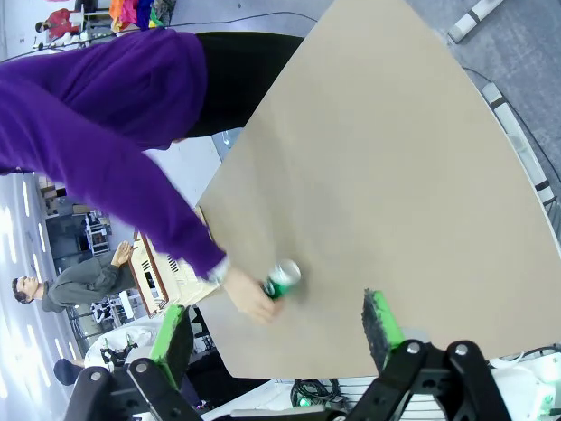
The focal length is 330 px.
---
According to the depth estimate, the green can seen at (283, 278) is 64.9 centimeters from the camera.
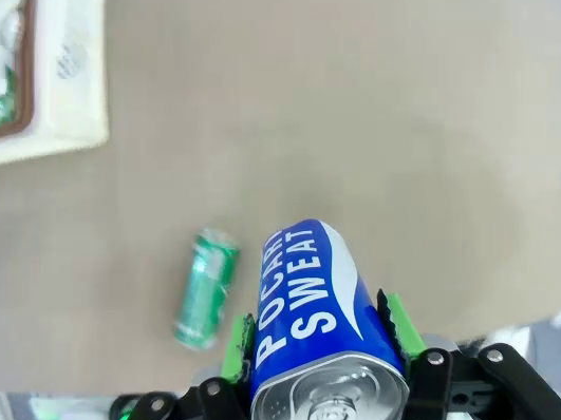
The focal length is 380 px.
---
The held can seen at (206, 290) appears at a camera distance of 41.9 centimeters.
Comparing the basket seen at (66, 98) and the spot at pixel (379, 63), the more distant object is the spot at pixel (379, 63).
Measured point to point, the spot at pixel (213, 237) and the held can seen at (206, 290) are 6.0 centimeters apart.
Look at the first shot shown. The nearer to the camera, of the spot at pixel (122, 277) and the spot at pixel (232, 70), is the spot at pixel (232, 70).
